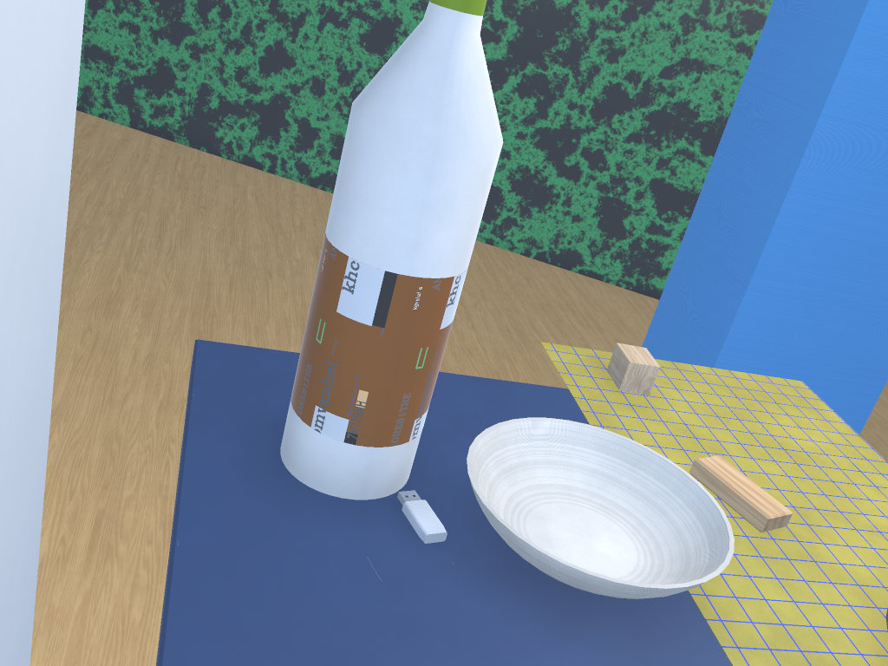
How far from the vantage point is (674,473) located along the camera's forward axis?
2.054ft

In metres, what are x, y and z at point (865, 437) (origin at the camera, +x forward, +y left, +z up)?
(2.801, -1.302, -0.323)

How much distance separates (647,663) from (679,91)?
117.75 inches

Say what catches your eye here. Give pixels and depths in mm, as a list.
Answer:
- bowl (597, 508): 623 mm
- bottle (395, 258): 503 mm

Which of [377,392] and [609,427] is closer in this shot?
[377,392]

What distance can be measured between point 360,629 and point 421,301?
7.11 inches

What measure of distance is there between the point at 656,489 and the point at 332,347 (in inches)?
9.94

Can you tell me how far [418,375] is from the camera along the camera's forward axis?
54.5 centimetres

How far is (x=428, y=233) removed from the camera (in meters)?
0.499

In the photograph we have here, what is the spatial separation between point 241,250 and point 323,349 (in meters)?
2.443

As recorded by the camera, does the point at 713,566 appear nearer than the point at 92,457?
Yes

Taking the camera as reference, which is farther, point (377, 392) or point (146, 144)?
point (146, 144)

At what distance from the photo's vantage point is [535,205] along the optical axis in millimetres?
3482

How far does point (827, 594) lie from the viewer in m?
0.608

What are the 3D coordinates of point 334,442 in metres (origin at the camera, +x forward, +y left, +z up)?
(0.554, 0.067, -0.067)

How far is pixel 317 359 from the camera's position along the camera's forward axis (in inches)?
21.40

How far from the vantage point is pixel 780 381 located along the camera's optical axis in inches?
36.86

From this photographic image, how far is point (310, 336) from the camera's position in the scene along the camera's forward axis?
1.799ft
